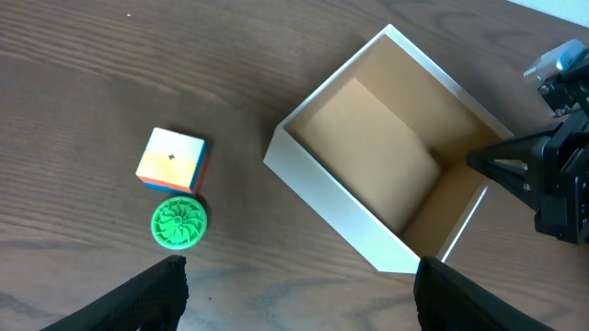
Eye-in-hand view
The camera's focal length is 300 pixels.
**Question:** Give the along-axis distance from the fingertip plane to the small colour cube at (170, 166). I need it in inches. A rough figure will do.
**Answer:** About 7 in along the axis.

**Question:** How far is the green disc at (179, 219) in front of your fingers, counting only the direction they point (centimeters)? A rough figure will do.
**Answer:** The green disc at (179, 219) is 17 cm ahead.

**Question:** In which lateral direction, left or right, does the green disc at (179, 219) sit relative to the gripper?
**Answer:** The green disc at (179, 219)? left.

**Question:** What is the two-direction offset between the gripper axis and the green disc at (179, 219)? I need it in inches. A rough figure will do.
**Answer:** The gripper should go 4 in to the left and 4 in down.

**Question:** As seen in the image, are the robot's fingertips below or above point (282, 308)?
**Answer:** The robot's fingertips appear above point (282, 308) in the image.

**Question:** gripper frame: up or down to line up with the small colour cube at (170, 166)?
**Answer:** It's down in the gripper's frame.

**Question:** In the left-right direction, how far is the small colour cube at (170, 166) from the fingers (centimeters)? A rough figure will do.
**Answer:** 12 cm to the left, approximately.

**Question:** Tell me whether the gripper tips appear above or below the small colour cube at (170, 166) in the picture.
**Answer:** In the picture, the gripper tips are below the small colour cube at (170, 166).

